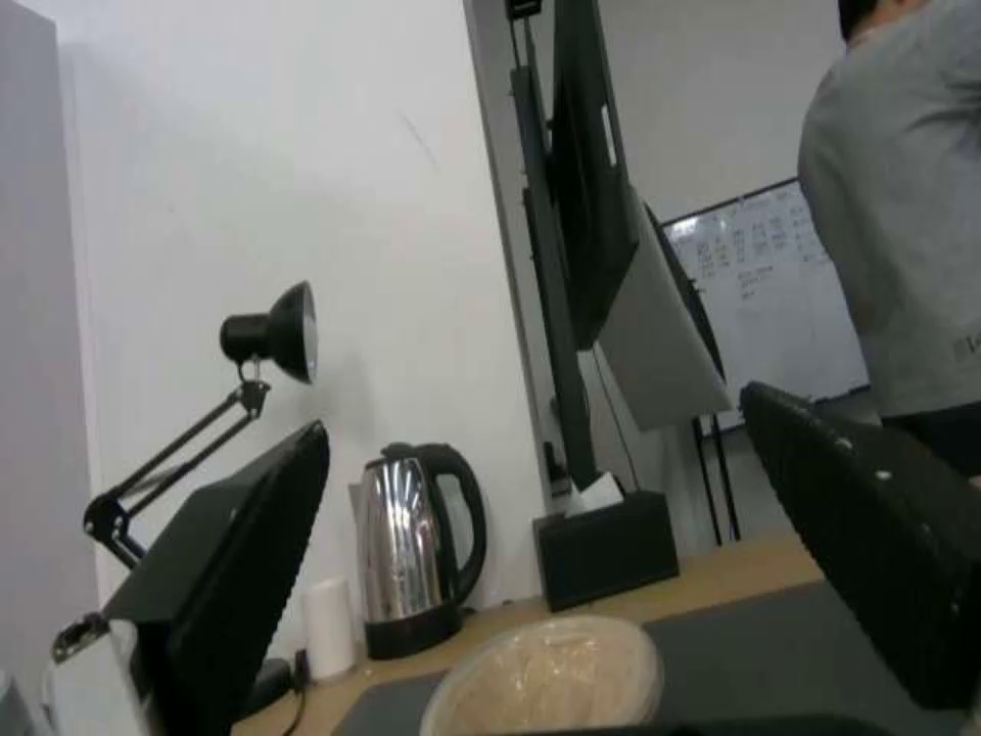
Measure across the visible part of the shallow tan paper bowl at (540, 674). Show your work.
Real size ~ 15.6 cm
Edges: (442, 681), (663, 667)
Size in pixels = sqrt((663 - 442)**2 + (681 - 667)**2) = 221 px
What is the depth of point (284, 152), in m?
0.979
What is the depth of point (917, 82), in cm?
105.4
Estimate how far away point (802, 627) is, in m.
0.492
